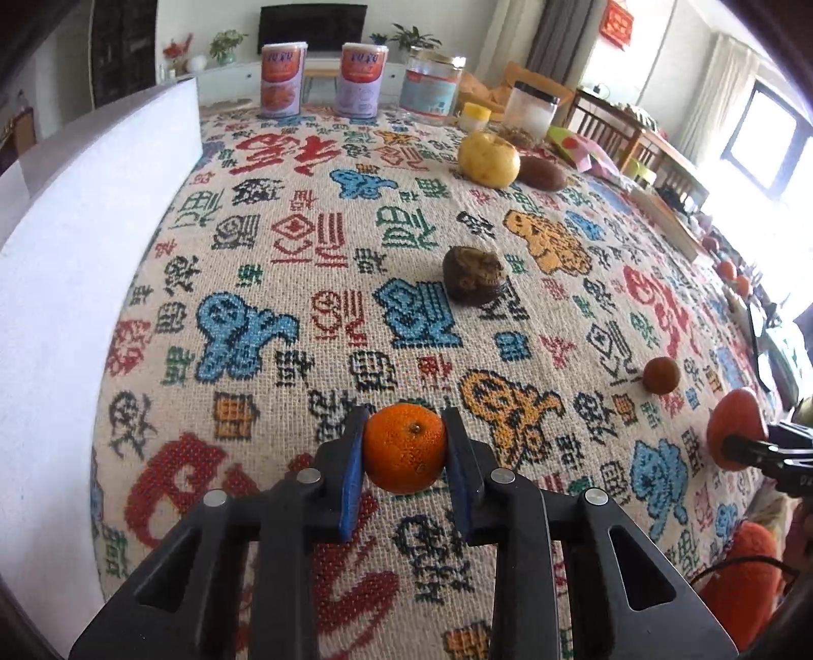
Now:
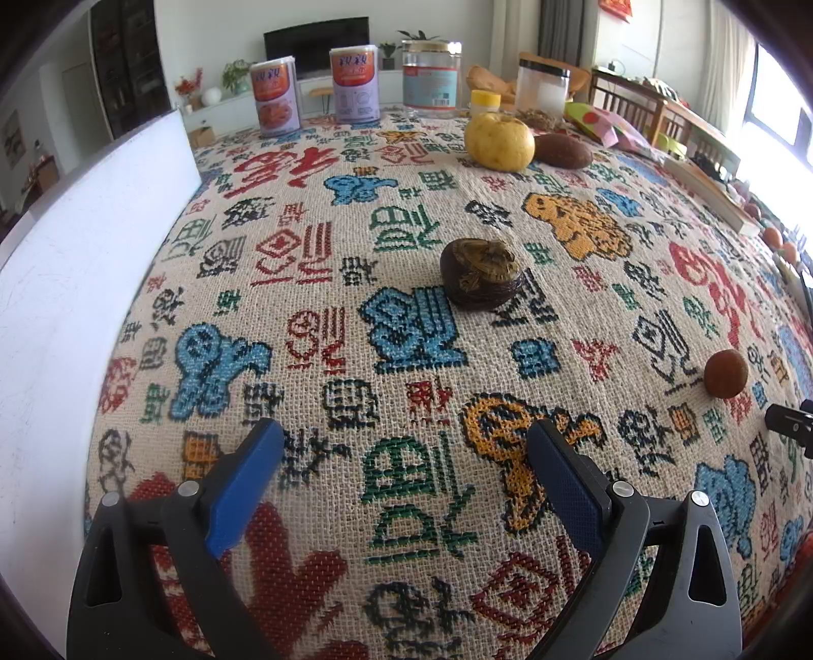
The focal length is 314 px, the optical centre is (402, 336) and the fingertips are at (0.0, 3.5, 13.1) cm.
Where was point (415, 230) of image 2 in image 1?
[416, 231]
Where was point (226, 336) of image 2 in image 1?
[251, 306]
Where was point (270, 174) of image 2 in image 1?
[275, 157]
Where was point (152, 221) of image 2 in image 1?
[160, 186]
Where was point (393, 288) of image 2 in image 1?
[401, 280]
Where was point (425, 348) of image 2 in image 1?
[429, 331]
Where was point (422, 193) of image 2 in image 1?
[419, 198]
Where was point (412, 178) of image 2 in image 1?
[410, 182]
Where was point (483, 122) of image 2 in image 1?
[479, 141]
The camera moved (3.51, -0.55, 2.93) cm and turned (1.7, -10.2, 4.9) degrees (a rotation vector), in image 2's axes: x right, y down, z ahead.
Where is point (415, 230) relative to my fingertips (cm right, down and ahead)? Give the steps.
Match in image 1: (416, 231)
Lens distortion: small
With the camera's turn undone = (416, 231) rotated by (-1.7, 10.2, -4.9) degrees = (464, 236)
Parallax in x = 464 - 415 = 49 px
Pixels from centre = 464 - 402 = 62 px
Depth = (focal length * move right - pixels from centre * move ahead) / parallax = (314 * 3.51 - 62 * 2.93) / 49 = (1102.14 - 181.66) / 49 = 920.48 / 49 = 18.8 cm
Right of the camera: about 0.8 cm
Down from the camera: about -6.6 cm
Offset = (right, down, depth) - fingertips = (0.8, -6.6, 18.8) - (0.0, 3.5, 13.1) = (0.8, -10.1, 5.7) cm
Between the fingers? no
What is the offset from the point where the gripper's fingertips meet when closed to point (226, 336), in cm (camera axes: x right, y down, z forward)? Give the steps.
Match in image 1: (251, 306)
Lens distortion: too large to triangulate
Depth by eye: about 14.2 cm
Right of the camera: about -9.0 cm
Down from the camera: about 0.0 cm
Offset = (right, down, depth) - fingertips = (-9.0, 0.0, 14.2) - (0.0, 3.5, 13.1) = (-9.0, -3.5, 1.1) cm
Between the fingers? no
